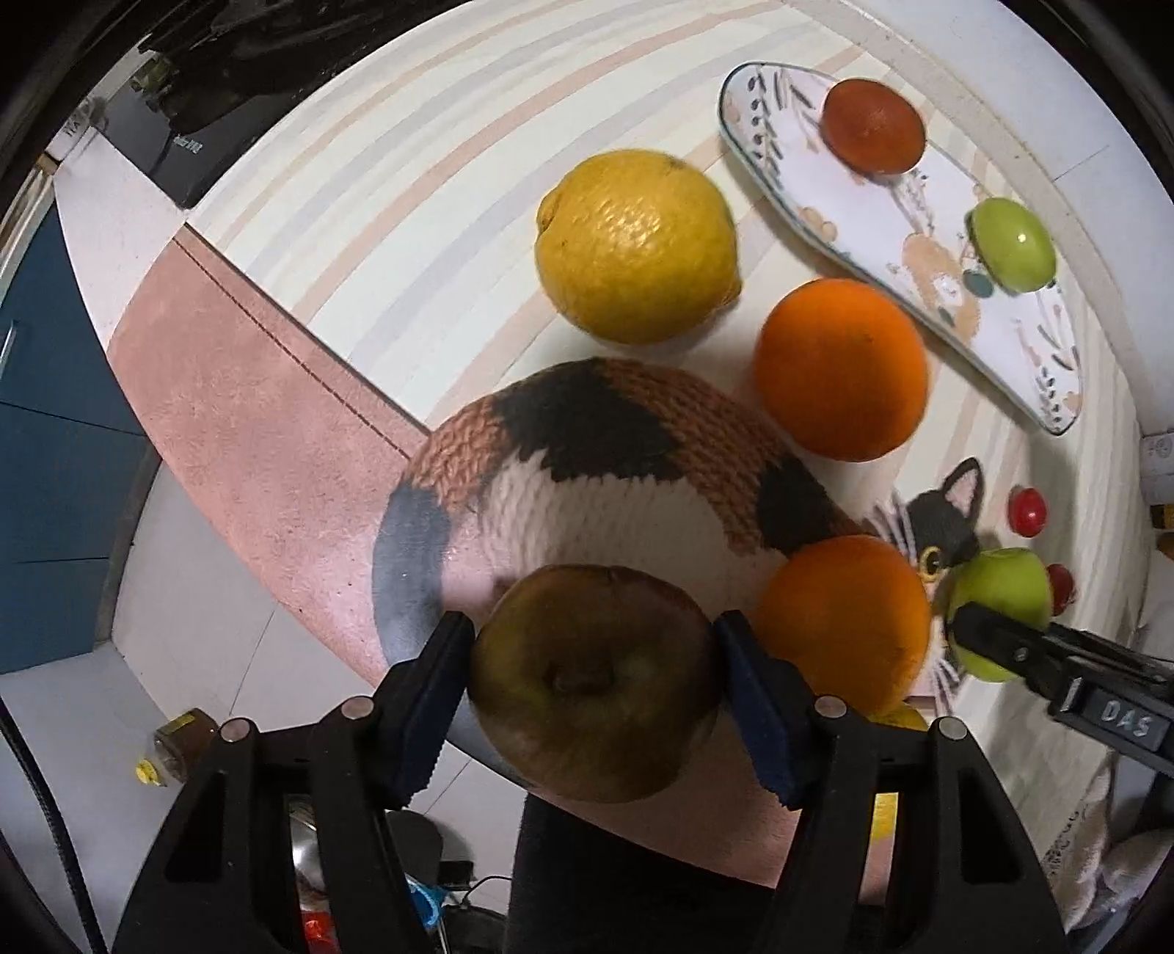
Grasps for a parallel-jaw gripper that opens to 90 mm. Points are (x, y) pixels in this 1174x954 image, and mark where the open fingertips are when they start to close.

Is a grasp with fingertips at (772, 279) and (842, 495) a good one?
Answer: Yes

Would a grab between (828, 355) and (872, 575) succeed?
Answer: No

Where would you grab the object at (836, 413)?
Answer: [[770, 277], [874, 486]]

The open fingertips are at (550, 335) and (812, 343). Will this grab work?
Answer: No

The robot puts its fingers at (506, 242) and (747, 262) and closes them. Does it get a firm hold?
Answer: Yes

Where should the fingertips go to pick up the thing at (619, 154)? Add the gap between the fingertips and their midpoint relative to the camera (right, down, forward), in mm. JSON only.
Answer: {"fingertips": [[503, 230], [757, 306]], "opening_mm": 82, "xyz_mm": [13, -71, 122]}

